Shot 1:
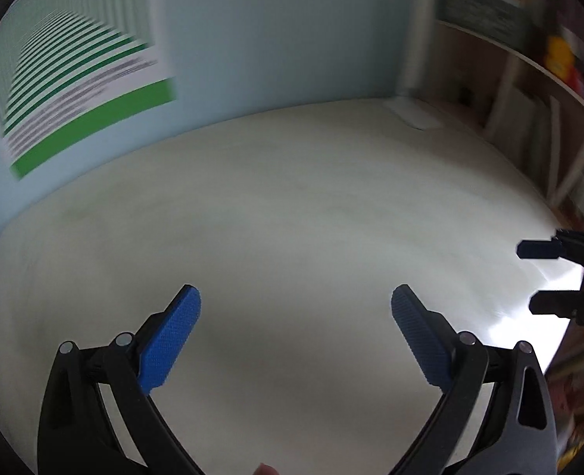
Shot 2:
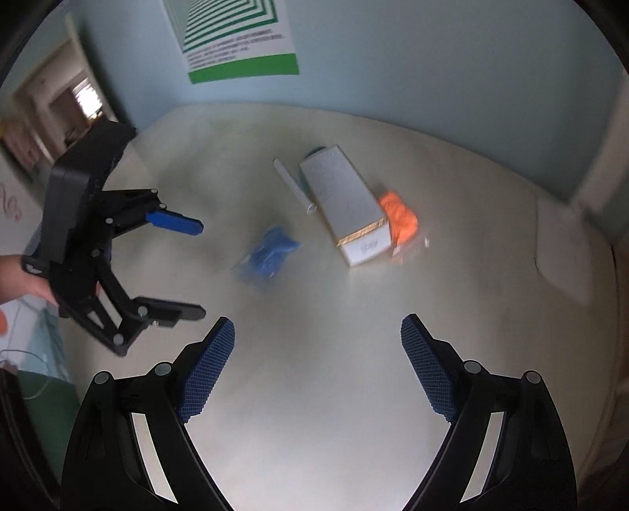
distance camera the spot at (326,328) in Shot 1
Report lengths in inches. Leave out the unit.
9.0
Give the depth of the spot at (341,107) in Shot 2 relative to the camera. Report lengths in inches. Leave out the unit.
16.7
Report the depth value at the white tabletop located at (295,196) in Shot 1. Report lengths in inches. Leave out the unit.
13.2
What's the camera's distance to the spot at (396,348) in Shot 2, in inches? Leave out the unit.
8.4
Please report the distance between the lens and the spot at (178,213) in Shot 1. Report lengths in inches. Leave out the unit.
12.4
